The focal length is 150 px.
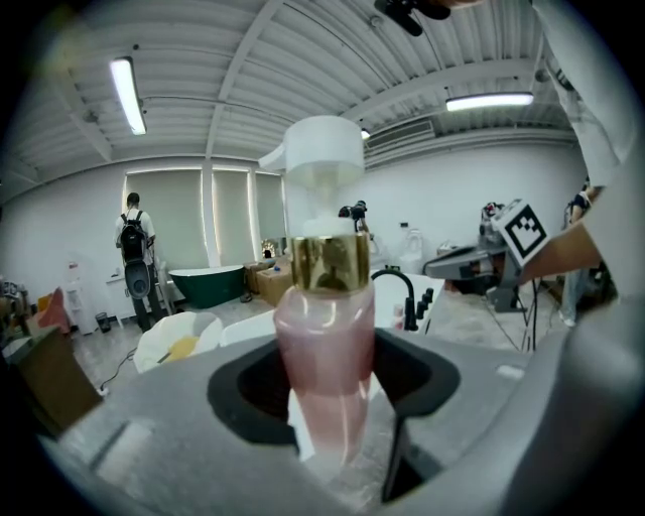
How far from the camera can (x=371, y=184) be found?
11.029 feet

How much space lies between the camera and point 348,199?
3.91 metres

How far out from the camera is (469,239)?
2.15 meters

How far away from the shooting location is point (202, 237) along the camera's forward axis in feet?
7.62

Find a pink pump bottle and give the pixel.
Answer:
(325, 354)

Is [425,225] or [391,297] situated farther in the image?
[425,225]

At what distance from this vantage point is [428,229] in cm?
267.1

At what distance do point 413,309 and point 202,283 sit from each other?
8.461 feet

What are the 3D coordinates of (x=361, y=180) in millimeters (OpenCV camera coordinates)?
(801, -1819, 3526)

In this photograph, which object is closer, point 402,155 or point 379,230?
point 402,155

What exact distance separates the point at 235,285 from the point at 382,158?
361.8 centimetres

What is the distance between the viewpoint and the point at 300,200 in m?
3.75

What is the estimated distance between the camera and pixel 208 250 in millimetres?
2383

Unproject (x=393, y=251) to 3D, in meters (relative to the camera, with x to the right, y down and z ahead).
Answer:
(1.462, -0.055, 3.294)

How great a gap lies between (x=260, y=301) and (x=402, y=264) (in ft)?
8.07

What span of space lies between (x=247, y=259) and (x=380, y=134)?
3518 mm

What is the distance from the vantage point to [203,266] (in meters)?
2.36

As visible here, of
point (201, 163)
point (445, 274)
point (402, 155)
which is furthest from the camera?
point (402, 155)
